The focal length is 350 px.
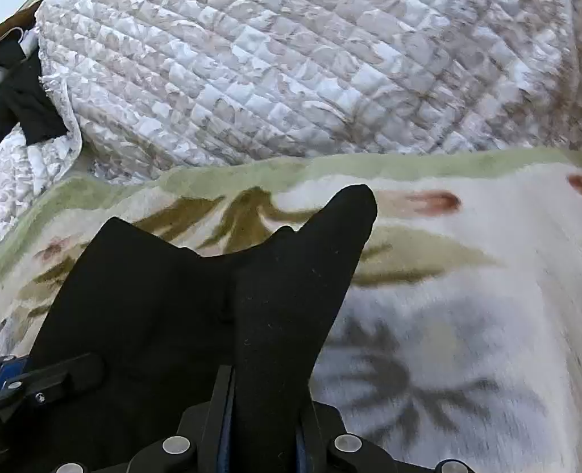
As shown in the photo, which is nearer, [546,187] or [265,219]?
[546,187]

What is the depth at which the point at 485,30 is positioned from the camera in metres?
0.315

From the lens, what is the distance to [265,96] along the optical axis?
441 mm

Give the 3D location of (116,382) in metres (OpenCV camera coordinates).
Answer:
(-0.086, 0.070, 0.145)

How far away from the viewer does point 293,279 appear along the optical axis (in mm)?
142

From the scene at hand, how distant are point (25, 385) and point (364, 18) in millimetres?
456

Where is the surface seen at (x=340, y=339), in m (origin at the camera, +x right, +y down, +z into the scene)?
(0.034, 0.069, 0.227)

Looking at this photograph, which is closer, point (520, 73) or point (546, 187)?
point (546, 187)

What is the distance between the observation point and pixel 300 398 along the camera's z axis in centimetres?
9.7

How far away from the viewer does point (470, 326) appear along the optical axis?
0.671 feet

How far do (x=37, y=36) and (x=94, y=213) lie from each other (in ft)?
1.395

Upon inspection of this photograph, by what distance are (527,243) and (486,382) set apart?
5.25 inches

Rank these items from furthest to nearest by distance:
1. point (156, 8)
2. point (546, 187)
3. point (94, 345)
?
1. point (156, 8)
2. point (546, 187)
3. point (94, 345)

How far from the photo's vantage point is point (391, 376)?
0.198 m

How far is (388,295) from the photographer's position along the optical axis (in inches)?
9.62

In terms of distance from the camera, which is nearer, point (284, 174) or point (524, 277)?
point (524, 277)

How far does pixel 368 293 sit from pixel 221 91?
0.351 metres

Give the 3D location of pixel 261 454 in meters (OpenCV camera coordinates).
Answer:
(-0.007, 0.060, 0.083)

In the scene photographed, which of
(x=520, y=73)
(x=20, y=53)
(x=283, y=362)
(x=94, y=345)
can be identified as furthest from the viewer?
(x=20, y=53)

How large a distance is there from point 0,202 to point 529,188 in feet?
2.310

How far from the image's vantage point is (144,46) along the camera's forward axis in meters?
0.452

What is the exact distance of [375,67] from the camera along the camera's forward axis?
375 mm

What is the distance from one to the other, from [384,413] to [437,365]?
45mm
